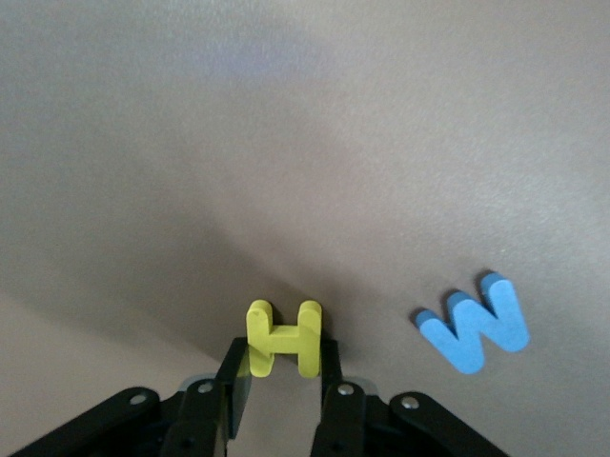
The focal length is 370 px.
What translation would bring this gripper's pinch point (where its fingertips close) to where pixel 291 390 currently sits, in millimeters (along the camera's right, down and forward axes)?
(3, 8, 0)

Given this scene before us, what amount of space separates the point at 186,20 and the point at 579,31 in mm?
131

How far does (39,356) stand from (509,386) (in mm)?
210

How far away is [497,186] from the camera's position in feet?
0.444

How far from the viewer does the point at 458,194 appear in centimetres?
13.7

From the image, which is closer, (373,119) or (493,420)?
(373,119)

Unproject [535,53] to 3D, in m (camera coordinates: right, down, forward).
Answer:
(0.076, -0.060, 0.123)

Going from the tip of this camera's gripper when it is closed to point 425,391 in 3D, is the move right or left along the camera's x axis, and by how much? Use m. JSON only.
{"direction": "right", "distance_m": 0.062}

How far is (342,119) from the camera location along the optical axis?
13.2 centimetres

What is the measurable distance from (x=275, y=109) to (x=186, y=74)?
1.35 inches

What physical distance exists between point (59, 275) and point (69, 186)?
0.040 metres

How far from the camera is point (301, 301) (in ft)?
0.499

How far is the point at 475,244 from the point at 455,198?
20 mm

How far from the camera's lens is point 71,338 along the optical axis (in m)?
0.163

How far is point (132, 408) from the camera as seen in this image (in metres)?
0.106

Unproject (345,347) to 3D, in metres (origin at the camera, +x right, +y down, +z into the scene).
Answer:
(0.016, 0.049, 0.157)

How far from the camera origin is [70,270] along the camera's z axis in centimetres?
15.4

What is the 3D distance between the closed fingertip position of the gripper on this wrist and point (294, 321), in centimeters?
2.7

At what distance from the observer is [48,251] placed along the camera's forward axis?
153 millimetres

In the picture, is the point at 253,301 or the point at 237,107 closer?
the point at 237,107

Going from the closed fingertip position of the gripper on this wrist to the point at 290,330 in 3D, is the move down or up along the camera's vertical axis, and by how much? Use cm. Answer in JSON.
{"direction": "up", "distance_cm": 2.2}

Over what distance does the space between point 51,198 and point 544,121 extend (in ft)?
0.616

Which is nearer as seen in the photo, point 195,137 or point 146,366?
point 195,137

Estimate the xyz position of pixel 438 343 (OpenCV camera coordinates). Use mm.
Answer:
(52, 44, 146)

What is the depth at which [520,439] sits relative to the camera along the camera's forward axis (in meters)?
0.164
